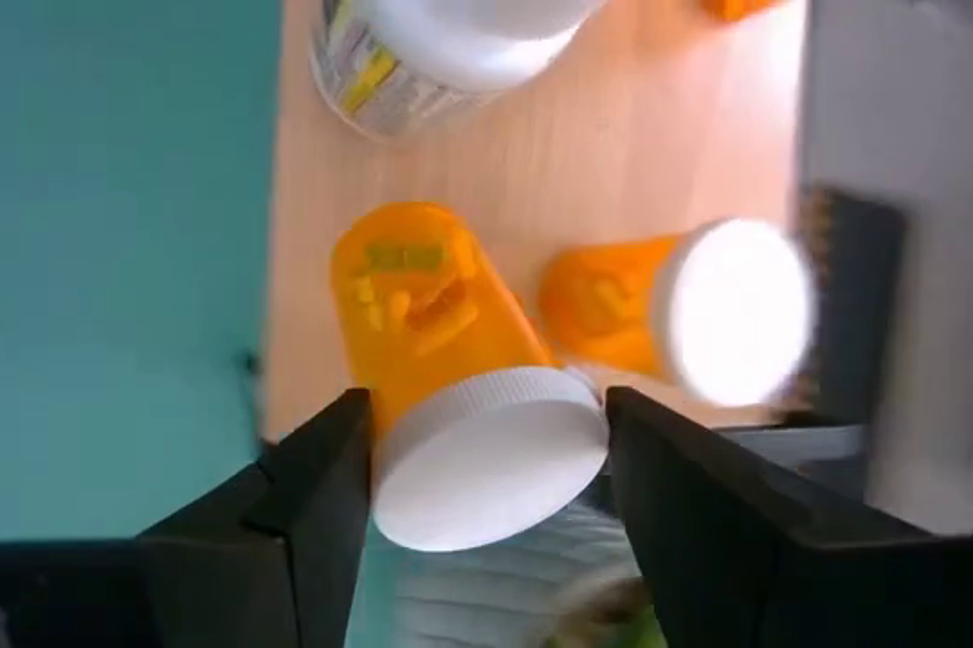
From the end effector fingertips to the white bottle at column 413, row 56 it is 7 centimeters.
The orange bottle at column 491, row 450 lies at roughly 10 centimeters from the camera.
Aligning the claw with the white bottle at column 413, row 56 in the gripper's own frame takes 2 centimeters left and 6 centimeters up.
